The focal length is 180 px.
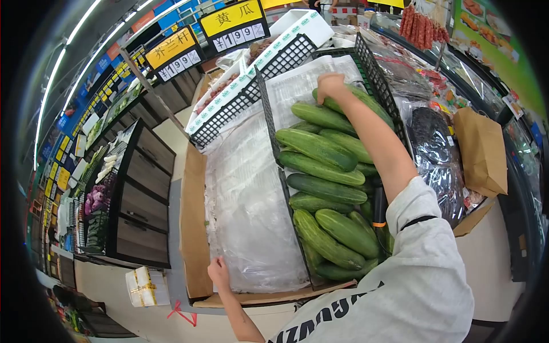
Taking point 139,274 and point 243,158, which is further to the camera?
point 139,274

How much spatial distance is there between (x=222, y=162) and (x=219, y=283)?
1.790 feet

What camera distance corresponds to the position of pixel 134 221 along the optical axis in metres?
1.136

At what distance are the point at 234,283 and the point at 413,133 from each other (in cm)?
78.4

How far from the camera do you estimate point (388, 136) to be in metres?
0.256

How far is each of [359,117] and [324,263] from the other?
38.3 centimetres

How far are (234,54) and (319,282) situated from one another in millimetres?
1367

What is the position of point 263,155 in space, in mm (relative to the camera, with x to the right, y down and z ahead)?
(-80, -64, 608)

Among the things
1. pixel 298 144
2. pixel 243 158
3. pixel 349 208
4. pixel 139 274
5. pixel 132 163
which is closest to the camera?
pixel 298 144

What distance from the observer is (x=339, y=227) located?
0.412 meters

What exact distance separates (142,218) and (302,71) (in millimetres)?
1828

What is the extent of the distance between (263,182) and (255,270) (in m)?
0.279

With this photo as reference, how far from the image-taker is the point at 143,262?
1.070 metres

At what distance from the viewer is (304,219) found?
1.425ft

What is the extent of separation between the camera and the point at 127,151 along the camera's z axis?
1.235m

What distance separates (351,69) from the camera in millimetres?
526

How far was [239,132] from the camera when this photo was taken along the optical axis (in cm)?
77.2

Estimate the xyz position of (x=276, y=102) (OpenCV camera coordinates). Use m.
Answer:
(-0.034, -0.250, 0.583)

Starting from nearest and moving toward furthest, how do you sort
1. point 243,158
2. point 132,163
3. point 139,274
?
point 243,158
point 139,274
point 132,163

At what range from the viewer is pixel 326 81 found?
0.362 meters

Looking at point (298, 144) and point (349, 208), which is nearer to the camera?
point (298, 144)

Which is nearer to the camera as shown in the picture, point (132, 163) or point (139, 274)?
point (139, 274)

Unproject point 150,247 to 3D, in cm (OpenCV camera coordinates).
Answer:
(-118.3, 64.0, 109.5)
